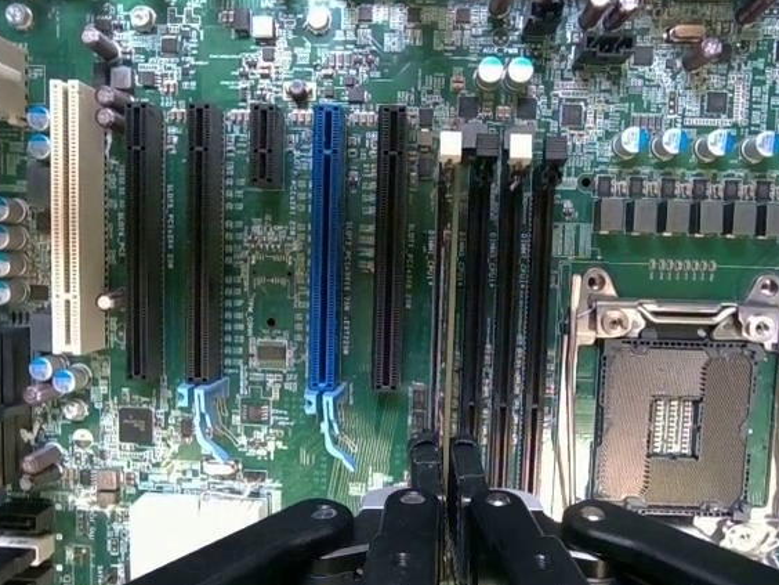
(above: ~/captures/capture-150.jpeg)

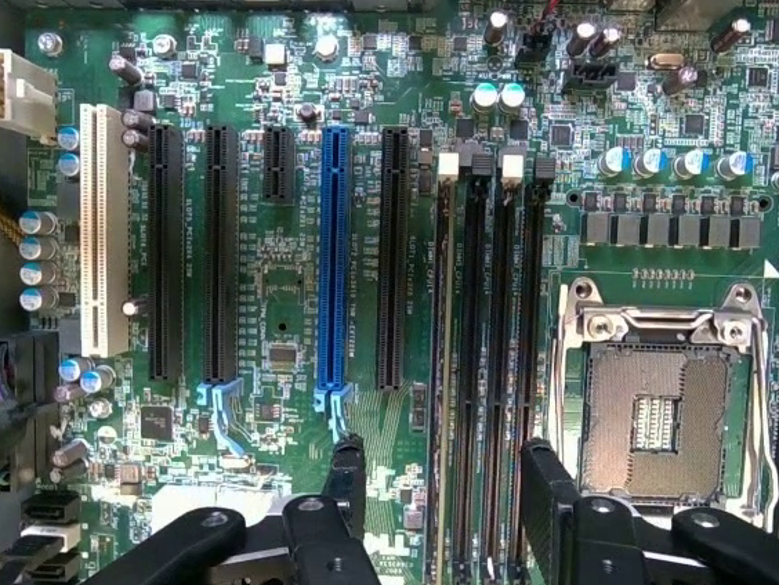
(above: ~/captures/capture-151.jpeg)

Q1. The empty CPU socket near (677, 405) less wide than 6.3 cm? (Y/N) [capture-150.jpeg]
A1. Y

